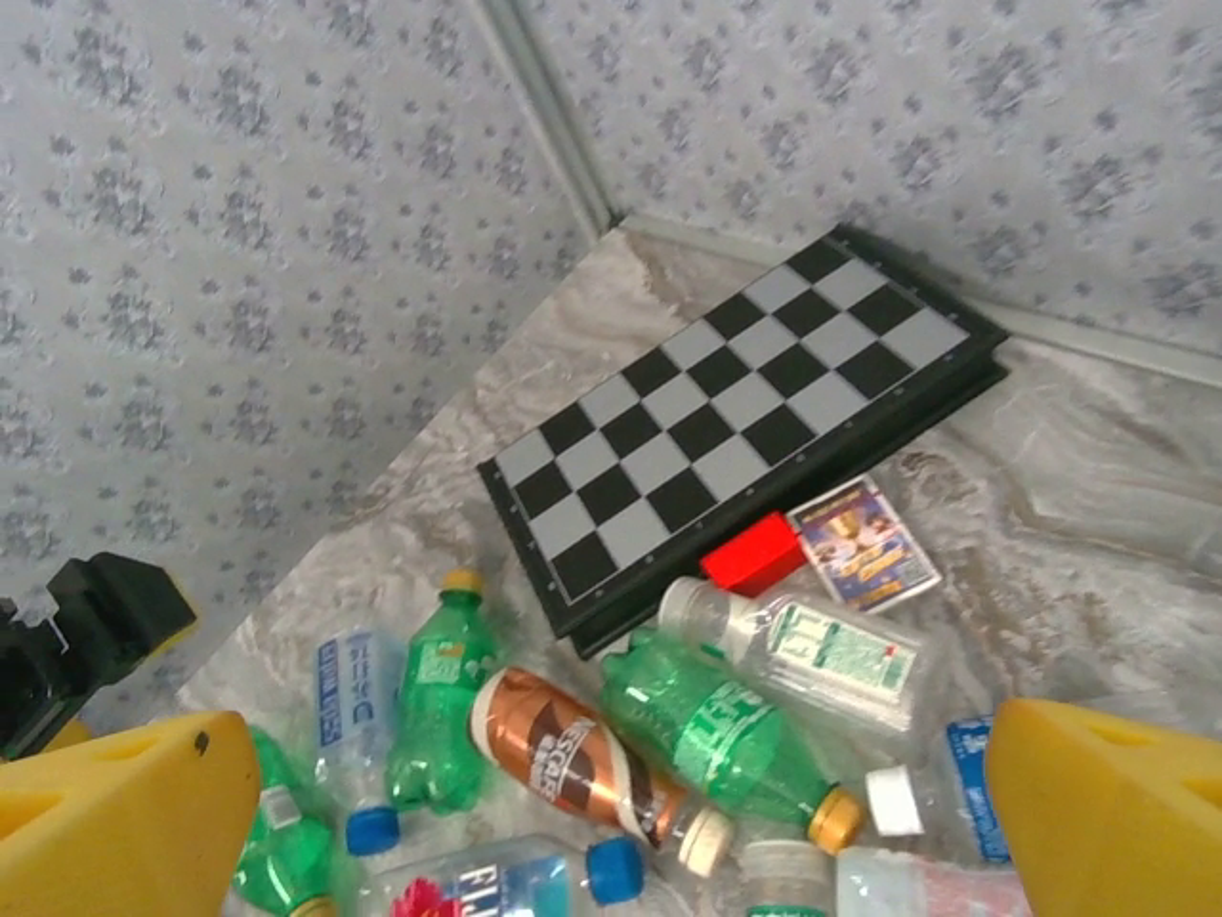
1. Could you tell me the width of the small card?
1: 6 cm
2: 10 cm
1
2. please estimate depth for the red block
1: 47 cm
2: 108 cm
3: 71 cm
1
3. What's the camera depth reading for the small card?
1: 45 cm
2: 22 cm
1
